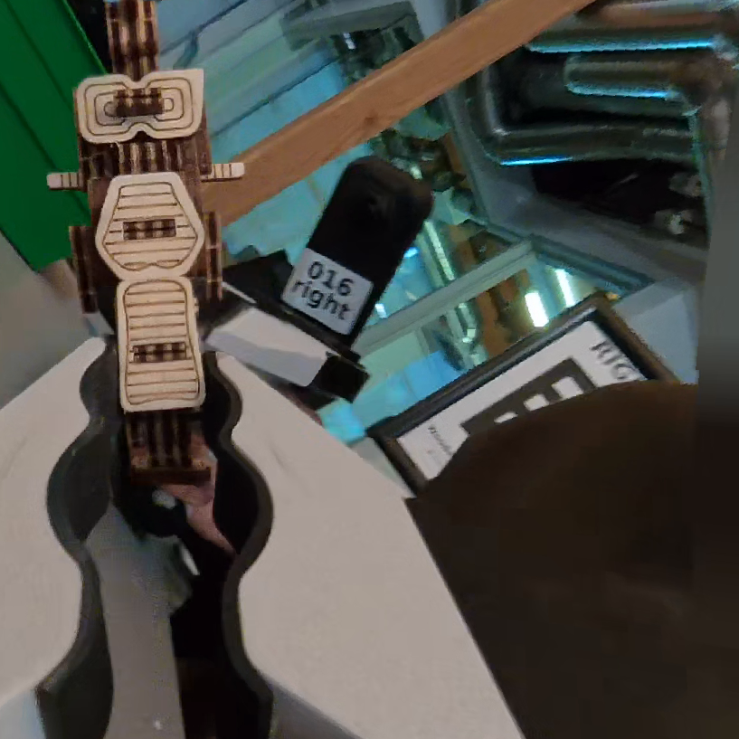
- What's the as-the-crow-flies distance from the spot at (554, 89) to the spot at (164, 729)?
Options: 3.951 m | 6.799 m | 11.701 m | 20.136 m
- 3.951 m
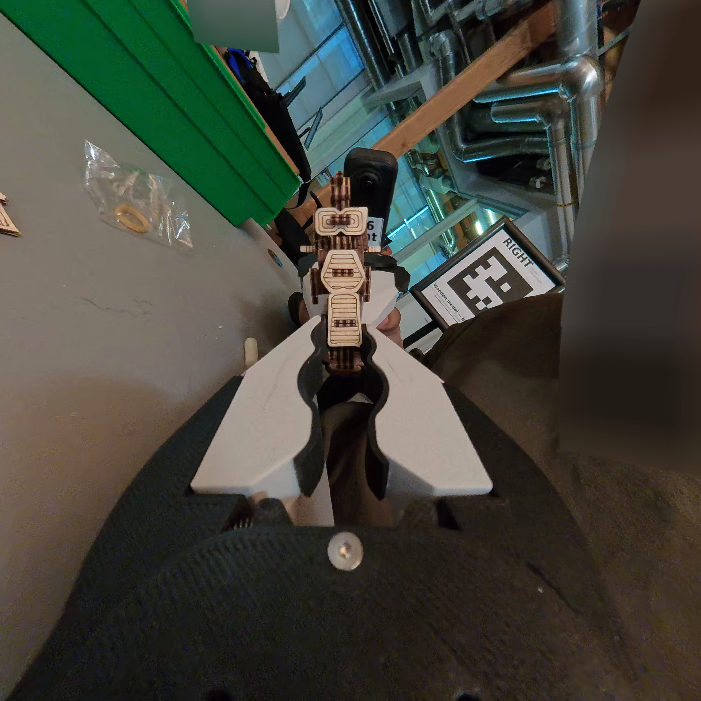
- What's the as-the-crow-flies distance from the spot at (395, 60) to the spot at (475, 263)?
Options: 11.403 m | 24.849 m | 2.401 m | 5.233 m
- 5.233 m
